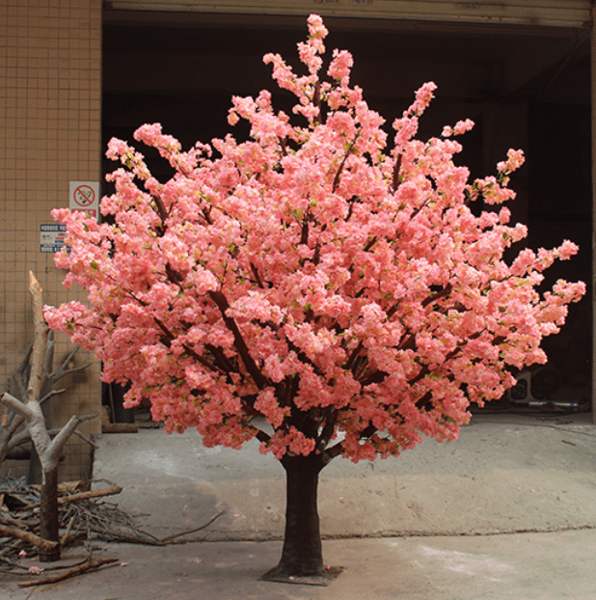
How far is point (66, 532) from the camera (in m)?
4.363
